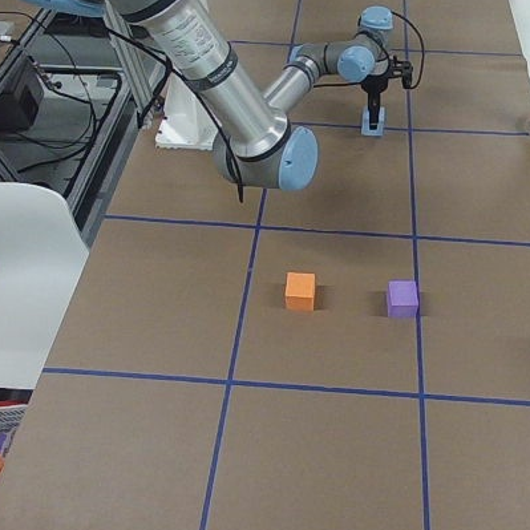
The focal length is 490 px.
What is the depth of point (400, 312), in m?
1.10
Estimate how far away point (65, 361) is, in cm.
104.2
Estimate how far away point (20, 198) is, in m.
1.43
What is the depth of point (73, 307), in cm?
111.6
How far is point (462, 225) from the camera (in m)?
1.25
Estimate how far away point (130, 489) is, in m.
0.91
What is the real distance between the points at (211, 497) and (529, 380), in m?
0.67
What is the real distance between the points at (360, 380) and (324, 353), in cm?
9.5
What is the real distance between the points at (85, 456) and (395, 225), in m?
0.85
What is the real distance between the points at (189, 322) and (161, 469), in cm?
30.3
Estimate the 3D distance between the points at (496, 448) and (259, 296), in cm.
58.2
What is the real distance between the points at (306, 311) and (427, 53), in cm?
108.7
